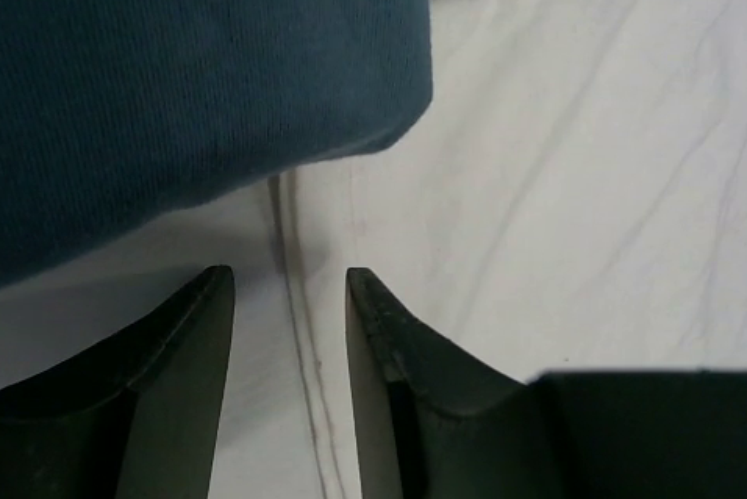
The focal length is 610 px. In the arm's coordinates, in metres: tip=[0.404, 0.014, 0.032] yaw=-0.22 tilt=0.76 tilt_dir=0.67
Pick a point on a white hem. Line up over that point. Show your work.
White hem: pixel (313, 371)
Where the gripper would land: (272, 266)
Gap right in the picture ≈ 0.013 m
Gap up in the picture ≈ -0.037 m
Picture right, in the arm's axes = (cos(yaw), sin(yaw)) = (cos(-0.22), sin(-0.22)) = (0.976, -0.218)
Picture up, in the arm's axes = (-sin(yaw), cos(yaw)) = (0.218, 0.976)
Move = gap right × picture right + gap up × picture up = 0.013 × (0.976, -0.218) + (-0.037) × (0.218, 0.976) = (0.005, -0.039) m
New position = tip + move = (0.404, 0.014) + (0.005, -0.039) = (0.409, -0.025) m
Length of the move = √(0.005² + (-0.039)²) = 0.039 m
Lined up to begin with (within 0.02 m)? 0.039 ≥ 0.02, so no
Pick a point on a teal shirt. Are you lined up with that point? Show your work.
Teal shirt: pixel (99, 27)
Where the gripper would land: (272, 266)
Gap right in the picture ≈ -0.048 m
Gap up in the picture ≈ 0.060 m
Picture right, in the arm's axes = (cos(yaw), sin(yaw)) = (cos(-0.22), sin(-0.22)) = (0.976, -0.218)
Picture up, in the arm's axes = (-sin(yaw), cos(yaw)) = (0.218, 0.976)
Move = gap right × picture right + gap up × picture up = -0.048 × (0.976, -0.218) + 0.060 × (0.218, 0.976) = (-0.034, 0.069) m
New position = tip + move = (0.404, 0.014) + (-0.034, 0.069) = (0.370, 0.083) m
Length of the move = √((-0.034)² + 0.069²) = 0.077 m
Lined up (within 0.02 m)? 0.077 ≥ 0.02, so no
